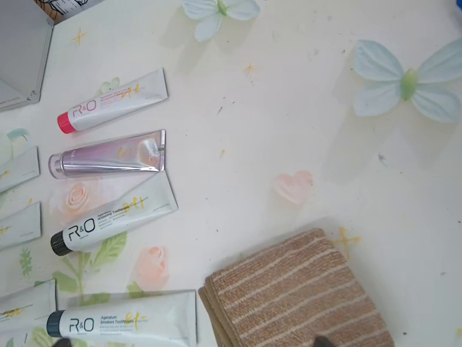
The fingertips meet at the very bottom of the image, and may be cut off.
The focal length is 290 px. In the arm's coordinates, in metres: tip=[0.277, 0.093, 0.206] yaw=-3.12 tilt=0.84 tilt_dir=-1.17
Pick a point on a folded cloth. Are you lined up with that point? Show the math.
Folded cloth: pixel (290, 298)
Where the gripper would land, going straight down: (273, 302)
Gap right in the image ≈ 0.015 m
Gap up in the image ≈ 0.003 m
Image right, in the arm's axes = (cos(yaw), sin(yaw)) = (cos(-3.12), sin(-3.12)) = (-1.000, -0.022)
Image up, in the arm's axes = (-sin(yaw), cos(yaw)) = (0.022, -1.000)
Move = gap right × image right + gap up × image up = 0.015 × (-1.000, -0.022) + 0.003 × (0.022, -1.000) = (-0.015, -0.003) m
Goal = tip + move = (0.277, 0.093) + (-0.015, -0.003) = (0.262, 0.090) m
Distance to move = √((-0.015)² + (-0.003)²) = 0.015 m
Lined up (within 0.02 m)? 0.015 < 0.02, so yes
